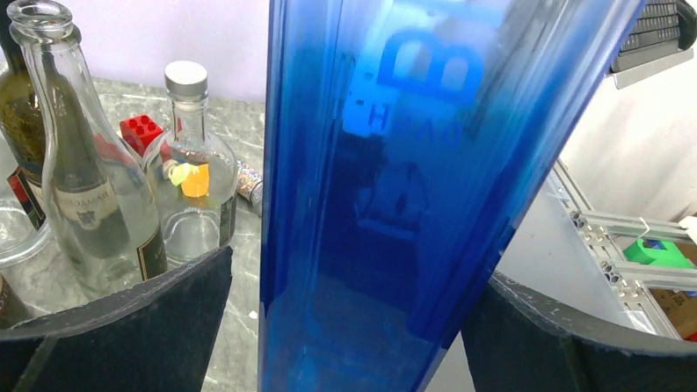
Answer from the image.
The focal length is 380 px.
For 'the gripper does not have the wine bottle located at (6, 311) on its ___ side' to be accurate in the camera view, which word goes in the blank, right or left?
right
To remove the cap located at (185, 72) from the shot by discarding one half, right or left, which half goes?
left
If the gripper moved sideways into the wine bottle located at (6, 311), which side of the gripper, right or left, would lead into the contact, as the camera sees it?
left
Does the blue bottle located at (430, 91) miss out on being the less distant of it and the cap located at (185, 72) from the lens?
no
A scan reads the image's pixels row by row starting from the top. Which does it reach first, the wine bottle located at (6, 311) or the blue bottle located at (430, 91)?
the blue bottle
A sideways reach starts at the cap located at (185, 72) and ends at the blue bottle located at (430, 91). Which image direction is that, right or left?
right
